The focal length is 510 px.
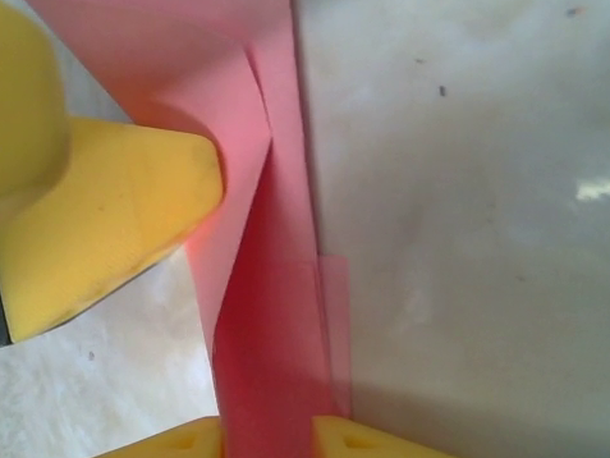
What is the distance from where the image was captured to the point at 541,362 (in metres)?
0.068

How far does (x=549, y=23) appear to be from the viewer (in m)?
0.065

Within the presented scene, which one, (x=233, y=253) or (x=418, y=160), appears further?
(x=233, y=253)

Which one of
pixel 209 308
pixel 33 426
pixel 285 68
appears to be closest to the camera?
pixel 285 68

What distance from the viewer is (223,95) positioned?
3.94 inches

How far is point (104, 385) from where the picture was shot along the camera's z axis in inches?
6.55

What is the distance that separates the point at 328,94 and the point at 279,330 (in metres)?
0.045

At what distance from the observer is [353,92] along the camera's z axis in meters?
0.085

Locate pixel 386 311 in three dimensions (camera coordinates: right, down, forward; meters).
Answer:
(0.014, 0.014, 0.084)

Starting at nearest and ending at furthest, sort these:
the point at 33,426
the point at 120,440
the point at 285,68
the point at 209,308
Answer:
the point at 285,68
the point at 209,308
the point at 120,440
the point at 33,426

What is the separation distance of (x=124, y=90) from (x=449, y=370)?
91mm

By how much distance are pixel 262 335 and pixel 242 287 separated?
1.1 cm

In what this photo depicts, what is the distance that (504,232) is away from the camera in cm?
7.0

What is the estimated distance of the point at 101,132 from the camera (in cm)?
9.9

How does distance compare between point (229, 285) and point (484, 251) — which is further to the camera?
point (229, 285)

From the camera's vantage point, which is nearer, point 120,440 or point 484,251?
point 484,251

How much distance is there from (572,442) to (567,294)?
0.019 metres

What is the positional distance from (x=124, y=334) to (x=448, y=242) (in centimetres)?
11.2

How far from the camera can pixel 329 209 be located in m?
0.091

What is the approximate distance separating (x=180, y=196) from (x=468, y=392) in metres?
0.063

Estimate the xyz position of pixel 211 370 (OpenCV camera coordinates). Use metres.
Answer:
(-0.022, 0.033, 0.115)

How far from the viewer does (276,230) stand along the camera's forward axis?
9.7 cm

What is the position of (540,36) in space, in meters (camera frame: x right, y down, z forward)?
(0.029, -0.024, 0.065)
